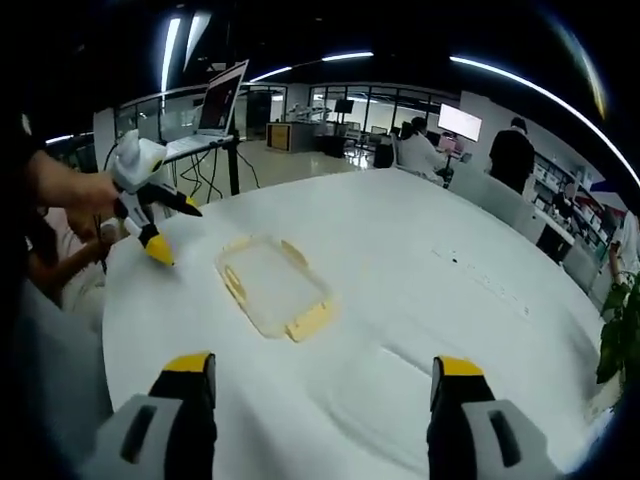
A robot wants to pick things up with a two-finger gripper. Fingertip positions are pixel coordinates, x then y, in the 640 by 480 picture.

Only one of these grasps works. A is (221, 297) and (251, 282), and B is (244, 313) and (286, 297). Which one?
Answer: A

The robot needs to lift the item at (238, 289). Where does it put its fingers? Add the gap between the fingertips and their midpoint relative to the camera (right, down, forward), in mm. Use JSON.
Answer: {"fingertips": [[225, 293], [245, 283]], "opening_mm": 31, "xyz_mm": [-114, 43, 263]}

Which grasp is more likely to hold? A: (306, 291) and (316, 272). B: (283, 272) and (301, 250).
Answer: B

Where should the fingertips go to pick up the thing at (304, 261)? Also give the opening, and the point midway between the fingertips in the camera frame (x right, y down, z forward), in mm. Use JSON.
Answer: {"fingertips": [[277, 251], [313, 272]], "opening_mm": 72, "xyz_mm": [-40, 8, 315]}

